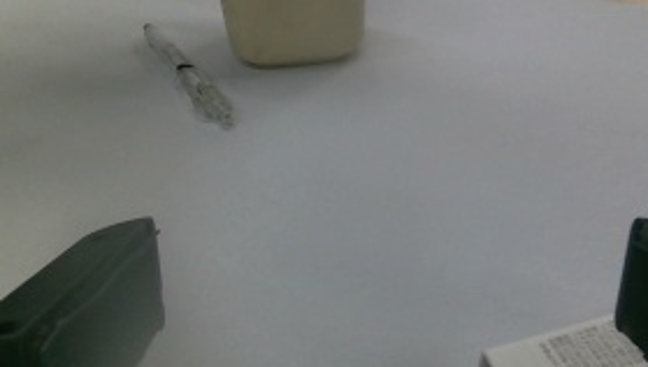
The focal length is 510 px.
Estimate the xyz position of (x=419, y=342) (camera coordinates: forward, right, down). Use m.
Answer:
(0.155, 0.030, 0.050)

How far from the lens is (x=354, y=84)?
28.8cm

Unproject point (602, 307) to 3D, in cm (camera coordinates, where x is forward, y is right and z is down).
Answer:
(16.1, 9.2, 4.1)

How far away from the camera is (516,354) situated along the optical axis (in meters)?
0.128

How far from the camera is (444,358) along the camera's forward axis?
15.0 centimetres

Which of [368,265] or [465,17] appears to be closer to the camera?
[368,265]

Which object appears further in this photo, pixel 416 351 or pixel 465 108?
pixel 465 108

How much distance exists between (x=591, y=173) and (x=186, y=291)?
0.572ft

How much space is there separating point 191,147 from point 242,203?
0.052 meters

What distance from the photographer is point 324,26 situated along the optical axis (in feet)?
0.978

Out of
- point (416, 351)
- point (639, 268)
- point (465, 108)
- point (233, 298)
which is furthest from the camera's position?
point (465, 108)

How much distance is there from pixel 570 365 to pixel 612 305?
2.00 inches

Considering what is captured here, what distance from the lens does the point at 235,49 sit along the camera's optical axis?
0.316 meters

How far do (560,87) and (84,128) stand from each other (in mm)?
255

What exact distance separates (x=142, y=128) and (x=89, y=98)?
0.172ft

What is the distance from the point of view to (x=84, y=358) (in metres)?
0.067

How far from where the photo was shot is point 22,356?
5.7 cm

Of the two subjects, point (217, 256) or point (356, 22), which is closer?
point (217, 256)

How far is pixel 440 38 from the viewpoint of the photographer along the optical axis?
1.083 feet

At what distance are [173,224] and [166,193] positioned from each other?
0.068ft

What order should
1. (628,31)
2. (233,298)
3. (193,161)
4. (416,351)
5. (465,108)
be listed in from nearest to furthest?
(416,351), (233,298), (193,161), (465,108), (628,31)

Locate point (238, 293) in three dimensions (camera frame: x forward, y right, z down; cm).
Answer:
(17.5, -3.0, 3.8)

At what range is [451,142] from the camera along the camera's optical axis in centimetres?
23.9
